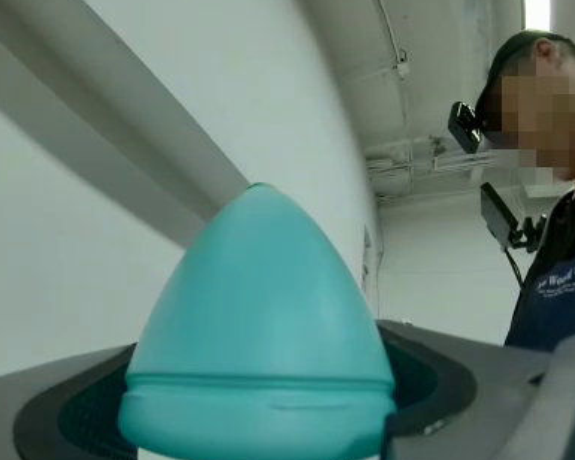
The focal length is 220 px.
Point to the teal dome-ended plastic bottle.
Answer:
(260, 336)

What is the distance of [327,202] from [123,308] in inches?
34.46

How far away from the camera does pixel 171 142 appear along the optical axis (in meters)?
0.400

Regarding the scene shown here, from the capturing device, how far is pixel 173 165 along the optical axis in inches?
18.44

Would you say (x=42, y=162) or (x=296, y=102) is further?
(x=296, y=102)

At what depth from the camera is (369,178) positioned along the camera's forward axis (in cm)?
239.7

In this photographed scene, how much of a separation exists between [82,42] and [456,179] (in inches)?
130.70

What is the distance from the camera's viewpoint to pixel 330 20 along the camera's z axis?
1.206 meters

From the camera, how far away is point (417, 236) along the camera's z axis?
2.478 meters

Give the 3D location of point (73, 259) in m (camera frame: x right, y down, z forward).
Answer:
(-0.370, 0.059, 0.288)

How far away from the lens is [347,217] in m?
1.349

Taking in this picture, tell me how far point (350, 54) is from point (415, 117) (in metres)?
0.921

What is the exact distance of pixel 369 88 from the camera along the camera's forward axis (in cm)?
162.2

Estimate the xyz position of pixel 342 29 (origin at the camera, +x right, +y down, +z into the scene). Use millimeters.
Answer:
(446, -1401, 1254)

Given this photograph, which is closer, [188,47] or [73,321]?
[73,321]

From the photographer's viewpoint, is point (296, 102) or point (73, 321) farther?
point (296, 102)

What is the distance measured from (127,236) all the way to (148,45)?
0.366 m

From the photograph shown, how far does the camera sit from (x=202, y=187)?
539 millimetres
